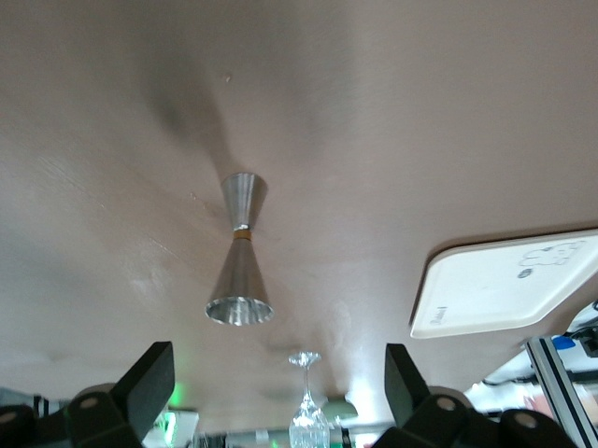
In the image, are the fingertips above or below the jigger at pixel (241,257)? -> below
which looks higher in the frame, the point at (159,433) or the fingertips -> the fingertips
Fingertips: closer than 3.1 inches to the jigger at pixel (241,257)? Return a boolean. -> false
